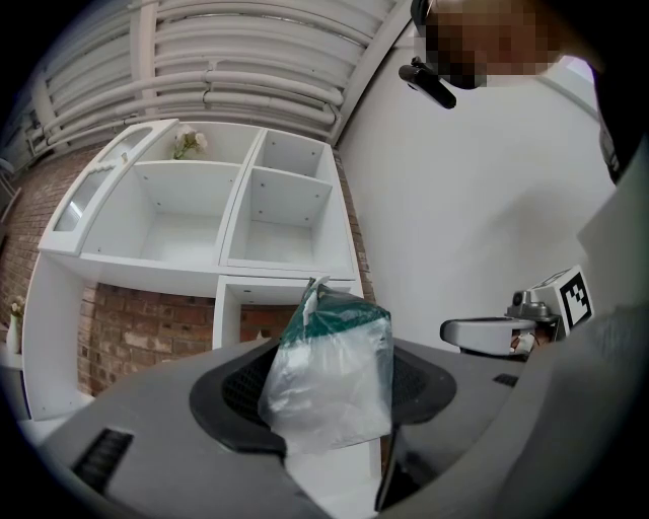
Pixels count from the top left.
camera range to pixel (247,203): 16.4 in
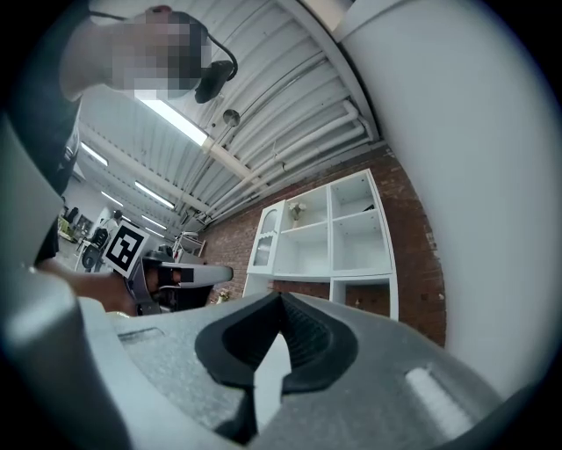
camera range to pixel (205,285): 6.8 in
